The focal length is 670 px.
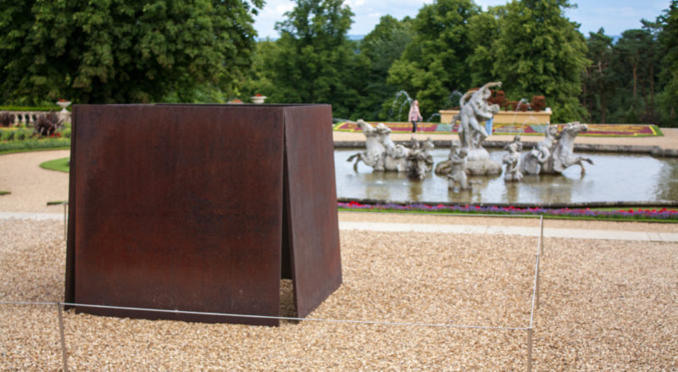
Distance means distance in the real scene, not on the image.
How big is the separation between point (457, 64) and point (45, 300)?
40495 millimetres

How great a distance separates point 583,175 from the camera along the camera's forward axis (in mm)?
18172

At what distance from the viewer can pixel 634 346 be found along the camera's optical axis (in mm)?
6191

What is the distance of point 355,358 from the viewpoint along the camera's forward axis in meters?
5.84

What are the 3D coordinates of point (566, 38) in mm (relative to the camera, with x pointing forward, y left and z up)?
(40938, -13992, 9067)

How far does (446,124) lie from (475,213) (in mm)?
19449

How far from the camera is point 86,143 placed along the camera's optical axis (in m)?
7.00

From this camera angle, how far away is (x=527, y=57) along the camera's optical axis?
131ft

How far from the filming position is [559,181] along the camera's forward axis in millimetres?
17266

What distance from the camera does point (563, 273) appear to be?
8.73 metres

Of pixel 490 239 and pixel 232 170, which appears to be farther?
pixel 490 239

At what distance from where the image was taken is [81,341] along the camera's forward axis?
20.7 feet

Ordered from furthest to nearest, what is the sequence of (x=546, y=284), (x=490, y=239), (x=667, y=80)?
(x=667, y=80) > (x=490, y=239) > (x=546, y=284)

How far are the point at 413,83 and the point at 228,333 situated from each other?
126 ft

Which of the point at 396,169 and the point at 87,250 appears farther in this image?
the point at 396,169

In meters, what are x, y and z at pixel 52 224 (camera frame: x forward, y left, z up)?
(12.04, 5.19, -0.69)

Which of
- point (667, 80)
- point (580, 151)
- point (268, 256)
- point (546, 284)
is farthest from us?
point (667, 80)

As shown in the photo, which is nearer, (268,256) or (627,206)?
(268,256)

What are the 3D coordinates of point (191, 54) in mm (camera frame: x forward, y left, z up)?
(18438, 4096, 3638)

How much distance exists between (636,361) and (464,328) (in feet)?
5.06

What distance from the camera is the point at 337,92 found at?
160 ft

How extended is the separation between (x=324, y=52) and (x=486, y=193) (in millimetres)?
33099

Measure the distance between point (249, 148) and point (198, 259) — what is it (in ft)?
4.14
